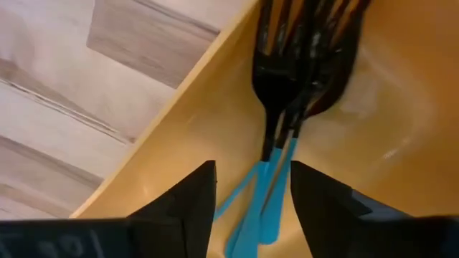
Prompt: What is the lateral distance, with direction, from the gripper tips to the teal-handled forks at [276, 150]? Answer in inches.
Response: Right 0.7in.

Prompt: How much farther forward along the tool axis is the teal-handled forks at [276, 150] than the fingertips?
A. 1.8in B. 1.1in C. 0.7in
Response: A

